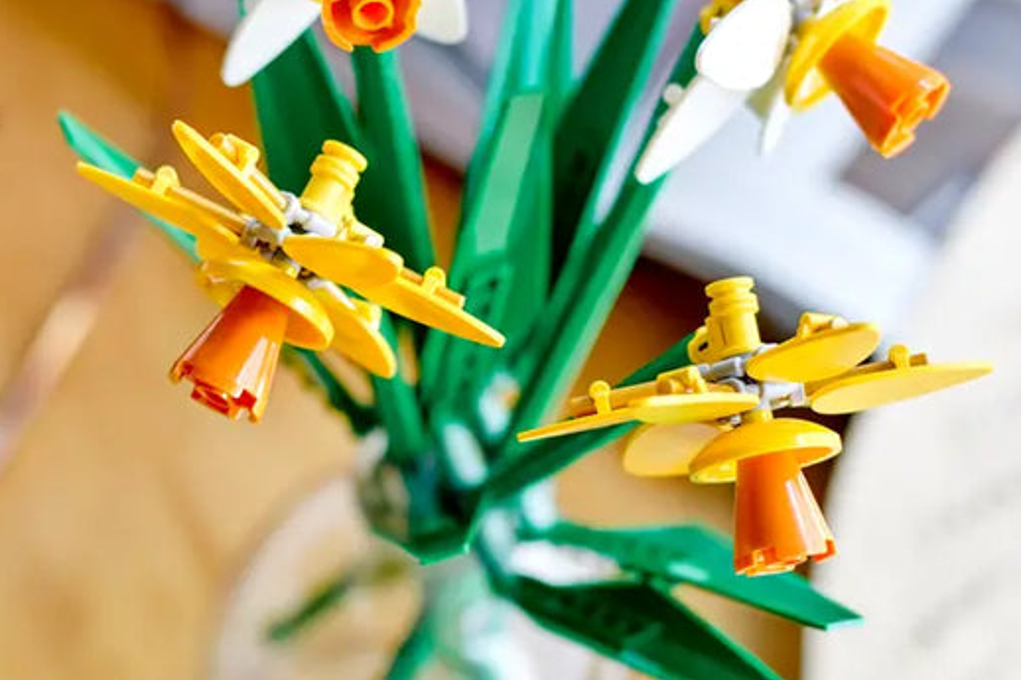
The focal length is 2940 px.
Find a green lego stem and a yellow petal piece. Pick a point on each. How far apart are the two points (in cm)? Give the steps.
Green lego stem: at (590, 286), depth: about 48.4 cm
Yellow petal piece: at (649, 405), depth: about 40.9 cm
Difference in the image plane: about 2.2 cm
Depth difference = 48.4 - 40.9 = 7.5 cm
Straight-line distance = sqrt(difference in the image plane^2 + depth difference^2) = sqrt(2.2^2 + 7.5^2) = 7.8 cm
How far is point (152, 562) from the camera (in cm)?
68.8
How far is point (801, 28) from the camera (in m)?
0.434
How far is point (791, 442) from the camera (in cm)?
40.9
